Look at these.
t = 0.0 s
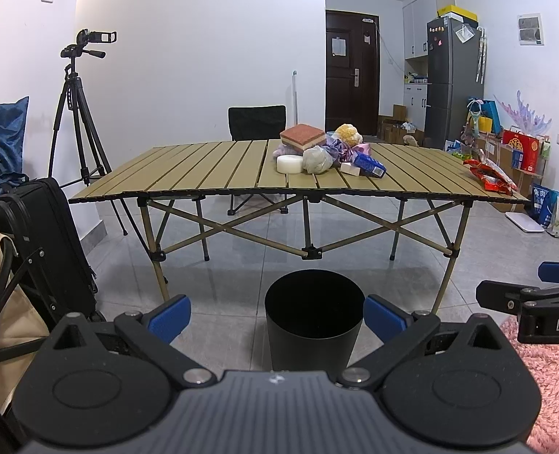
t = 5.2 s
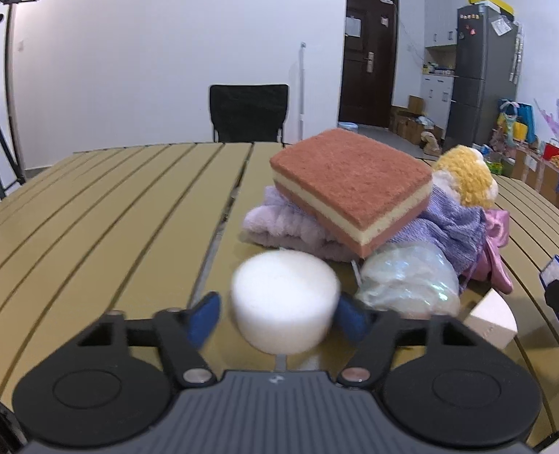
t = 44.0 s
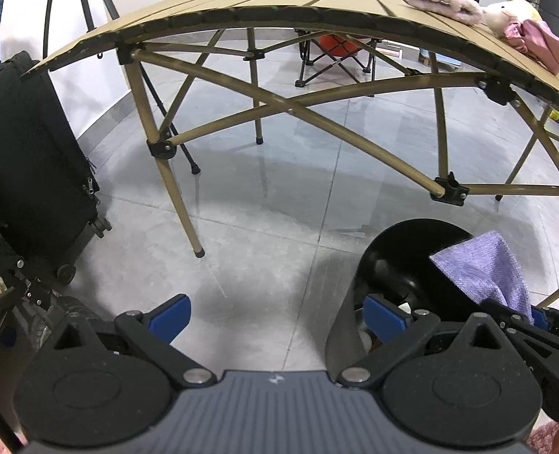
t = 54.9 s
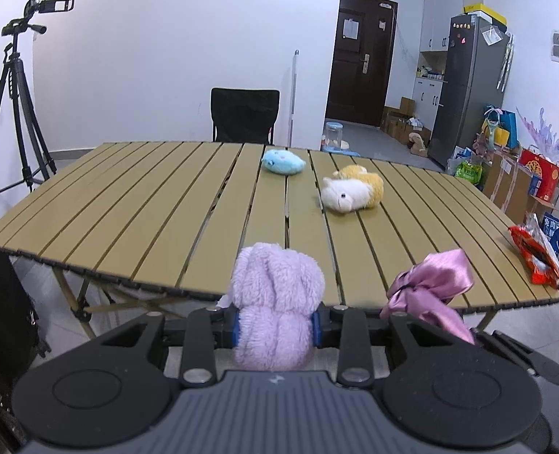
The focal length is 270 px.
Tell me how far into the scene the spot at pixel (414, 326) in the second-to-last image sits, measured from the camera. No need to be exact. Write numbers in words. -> Eight centimetres
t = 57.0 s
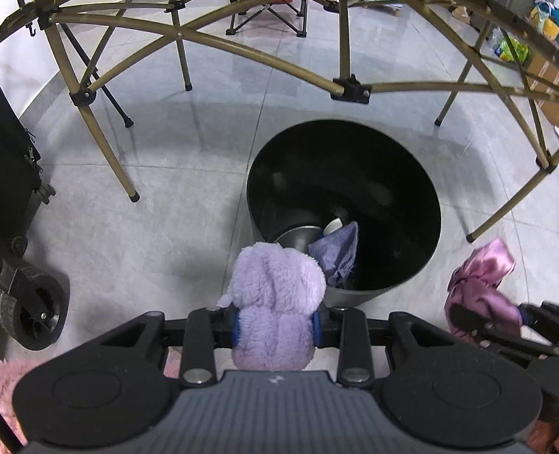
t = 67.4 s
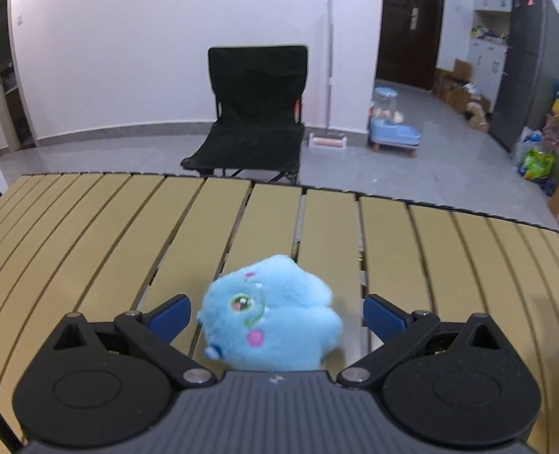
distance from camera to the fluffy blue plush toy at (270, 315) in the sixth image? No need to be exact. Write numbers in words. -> Fifteen centimetres
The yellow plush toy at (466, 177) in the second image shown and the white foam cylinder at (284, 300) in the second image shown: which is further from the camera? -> The yellow plush toy
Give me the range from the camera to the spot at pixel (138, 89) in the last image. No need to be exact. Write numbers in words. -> One hundred forty centimetres
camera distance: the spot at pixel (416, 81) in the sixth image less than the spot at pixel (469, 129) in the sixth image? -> Nope
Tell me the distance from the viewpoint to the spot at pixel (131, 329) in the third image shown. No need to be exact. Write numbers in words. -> Eight centimetres
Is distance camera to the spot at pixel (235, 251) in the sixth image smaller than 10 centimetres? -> Nope
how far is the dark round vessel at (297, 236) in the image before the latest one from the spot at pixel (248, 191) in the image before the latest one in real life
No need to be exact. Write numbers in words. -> Twenty-nine centimetres
